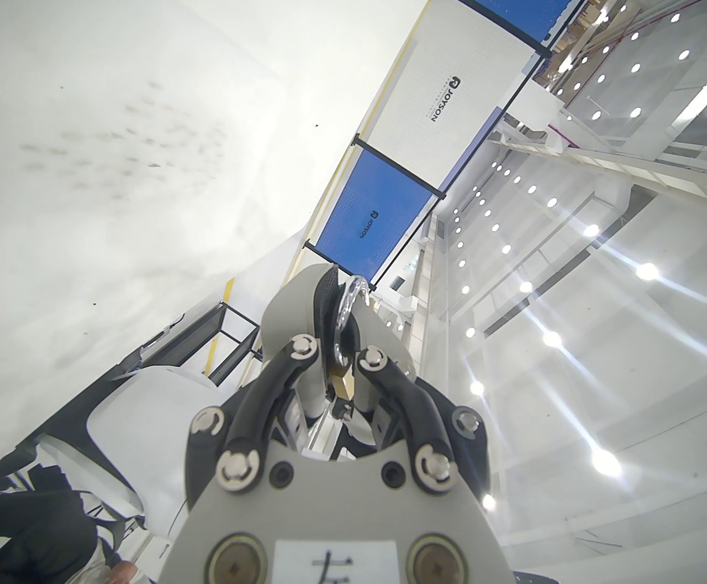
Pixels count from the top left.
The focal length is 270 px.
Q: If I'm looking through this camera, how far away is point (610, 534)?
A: 4.72 m, roughly.
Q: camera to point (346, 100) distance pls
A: The depth is 0.41 m.
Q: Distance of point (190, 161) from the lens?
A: About 0.21 m.
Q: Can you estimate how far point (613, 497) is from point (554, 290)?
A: Straight line: 5.13 m.
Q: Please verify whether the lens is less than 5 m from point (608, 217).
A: No.
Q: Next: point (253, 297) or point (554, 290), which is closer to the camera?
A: Point (253, 297), it seems.
